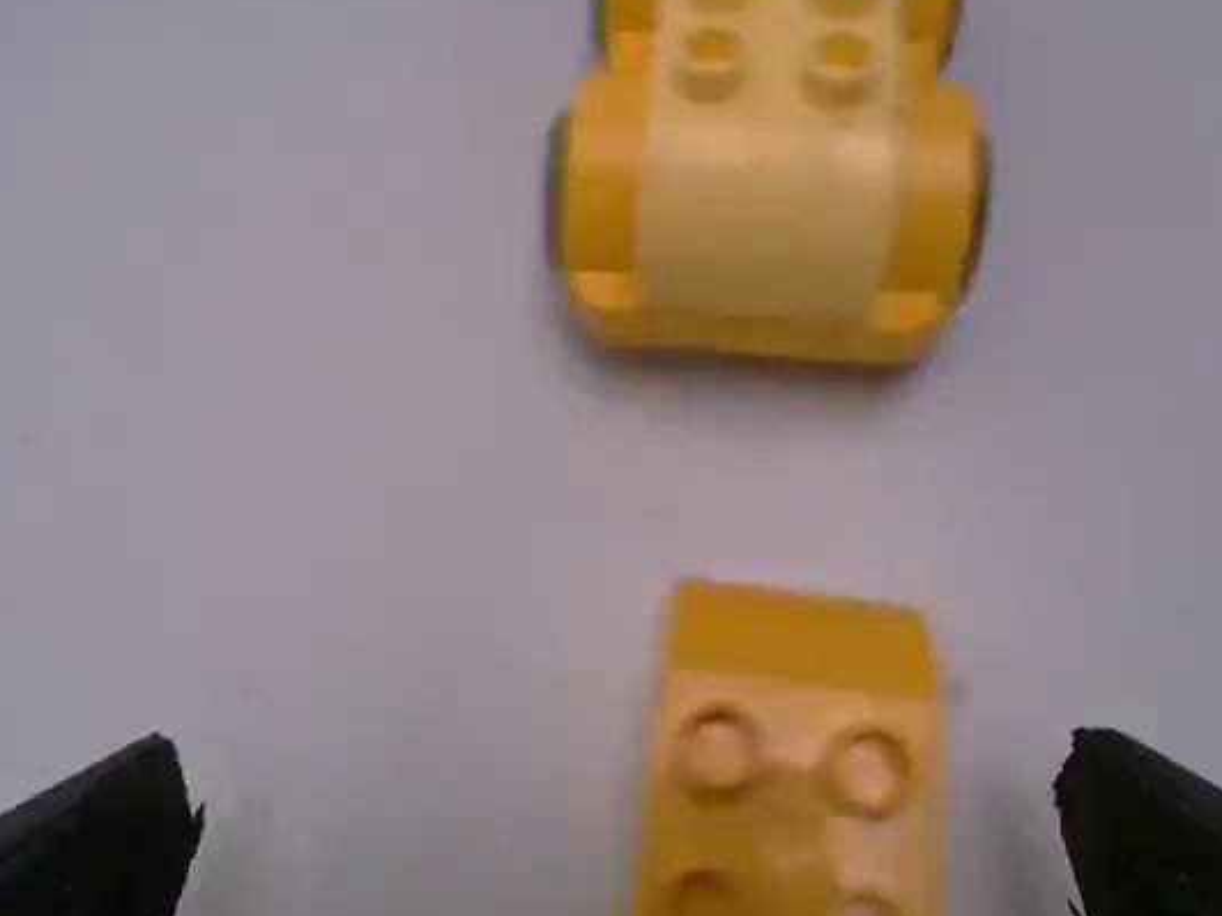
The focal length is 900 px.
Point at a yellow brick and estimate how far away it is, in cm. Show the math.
Location: (790, 820)
Edges: (642, 790), (941, 795)
Size in the image = √((941 - 642)² + (795 - 790)²) = 299 px
Real size ≈ 3.2 cm
Depth = focal length × real size / size in the image = 900 × 3.2 / 299 = 9.6 cm
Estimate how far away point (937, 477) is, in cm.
13.4
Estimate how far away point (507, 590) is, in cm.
13.0
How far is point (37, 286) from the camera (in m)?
0.16
